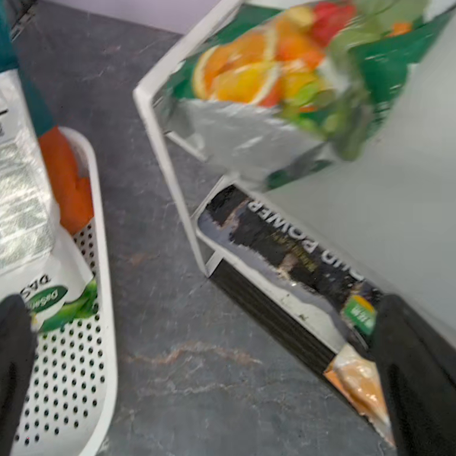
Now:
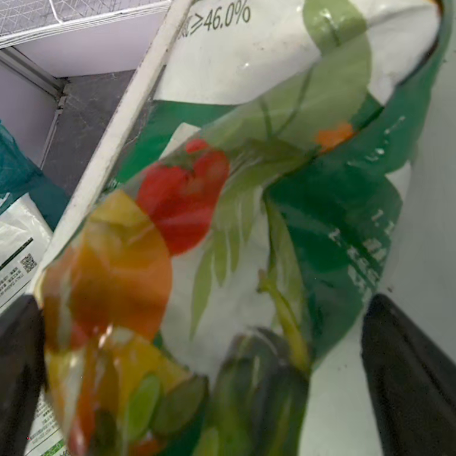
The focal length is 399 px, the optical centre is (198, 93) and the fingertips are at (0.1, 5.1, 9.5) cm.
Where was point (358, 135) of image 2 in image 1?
[410, 33]
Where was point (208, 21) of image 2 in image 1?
out of view
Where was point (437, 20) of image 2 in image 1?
out of view
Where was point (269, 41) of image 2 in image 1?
out of view
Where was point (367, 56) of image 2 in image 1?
out of view
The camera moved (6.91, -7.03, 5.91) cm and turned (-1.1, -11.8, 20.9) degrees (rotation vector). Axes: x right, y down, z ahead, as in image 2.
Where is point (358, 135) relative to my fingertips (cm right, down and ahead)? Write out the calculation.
Match in image 1: (410, 33)
Lens distortion: small
Corrected for the turn = (410, 33) rotated by (1.1, 11.8, -20.9) degrees = (485, -82)
Parallax in y = -82 - 135 = -217 px
Pixels from centre = -82 - 93 = -175 px
Depth = (focal length × move down - pixels from centre × move ahead) / parallax = (399 × (-7.03) - (-175) × 5.91) / (-217) = (-2804.97 - (-1034.25)) / (-217) = -1770.72 / (-217) = 8.2 cm
Right of the camera = (x - centre x) × depth / focal length = (358 - 198) × 8.2 / 399 = 3.3 cm
Down from the camera = (y - centre y) × depth / focal length = (135 - 93) × 8.2 / 399 = 0.9 cm
Offset = (right, down, depth) - fingertips = (3.3, 0.9, 8.2) - (0.1, 5.1, 9.5) = (3.2, -4.2, -1.3) cm
Between the fingers? no
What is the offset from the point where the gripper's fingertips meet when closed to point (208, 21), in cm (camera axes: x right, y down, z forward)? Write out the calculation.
Match in image 1: out of view, so can't triangulate
Depth ≈ 14.2 cm
Right of the camera ≈ 0.4 cm
Down from the camera ≈ -2.4 cm
Offset = (right, down, depth) - fingertips = (0.4, -2.4, 14.2) - (0.1, 5.1, 9.5) = (0.3, -7.5, 4.7) cm
Between the fingers? no
